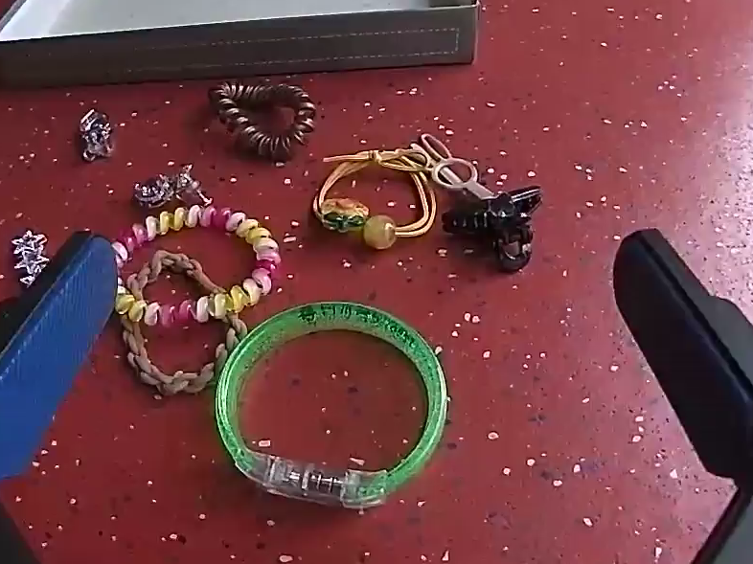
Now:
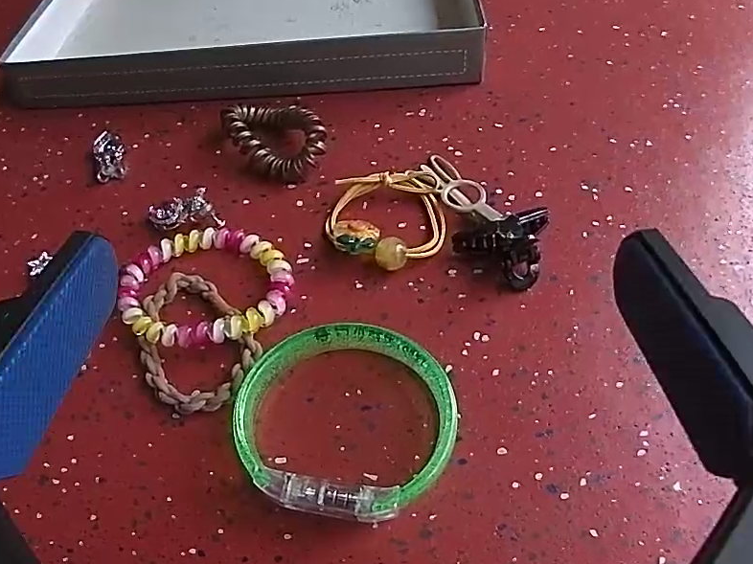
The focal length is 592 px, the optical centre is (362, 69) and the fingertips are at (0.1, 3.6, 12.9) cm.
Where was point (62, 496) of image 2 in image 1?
[42, 478]
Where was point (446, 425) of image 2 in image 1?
[435, 408]
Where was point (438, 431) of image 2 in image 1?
[426, 414]
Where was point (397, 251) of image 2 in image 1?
[385, 230]
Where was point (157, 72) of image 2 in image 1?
[145, 50]
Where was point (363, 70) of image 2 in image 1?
[353, 48]
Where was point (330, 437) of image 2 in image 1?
[315, 419]
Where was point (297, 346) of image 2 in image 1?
[282, 325]
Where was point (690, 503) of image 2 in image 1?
[686, 491]
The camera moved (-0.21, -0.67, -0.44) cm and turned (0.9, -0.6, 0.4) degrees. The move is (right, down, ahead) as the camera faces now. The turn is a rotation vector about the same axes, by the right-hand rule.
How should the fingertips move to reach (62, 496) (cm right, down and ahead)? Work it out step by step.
In image 1: (42, 478)
Lens distortion: too large to triangulate
Estimated depth ~ 14.8 cm
Right of the camera ~ -10.6 cm
Down from the camera ~ 15.2 cm
Offset = (right, down, depth) - fingertips = (-10.6, 15.2, 14.8) - (0.1, 3.6, 12.9) = (-10.7, 11.6, 1.9) cm
Between the fingers? no
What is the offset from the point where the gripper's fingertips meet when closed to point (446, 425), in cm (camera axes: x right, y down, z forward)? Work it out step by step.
In image 1: (435, 408)
Lens distortion: too large to triangulate
Estimated depth ~ 16.3 cm
Right of the camera ~ 2.7 cm
Down from the camera ~ 11.4 cm
Offset = (right, down, depth) - fingertips = (2.7, 11.4, 16.3) - (0.1, 3.6, 12.9) = (2.6, 7.8, 3.4) cm
Between the fingers? no
